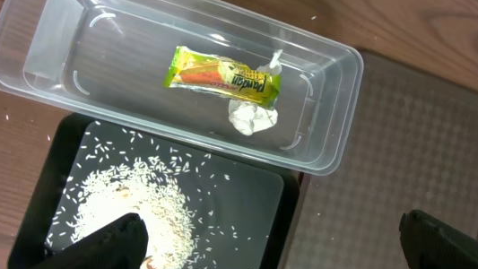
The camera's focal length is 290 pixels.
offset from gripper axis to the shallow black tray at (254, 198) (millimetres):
21 to the left, 177 down
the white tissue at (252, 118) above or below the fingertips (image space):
above
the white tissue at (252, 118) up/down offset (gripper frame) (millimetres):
73 down
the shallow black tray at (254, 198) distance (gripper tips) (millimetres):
285
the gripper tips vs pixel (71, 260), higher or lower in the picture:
higher
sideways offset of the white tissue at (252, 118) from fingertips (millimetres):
22 to the left
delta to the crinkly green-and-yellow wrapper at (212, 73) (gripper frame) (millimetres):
68 to the left, 23 down, 257 forward
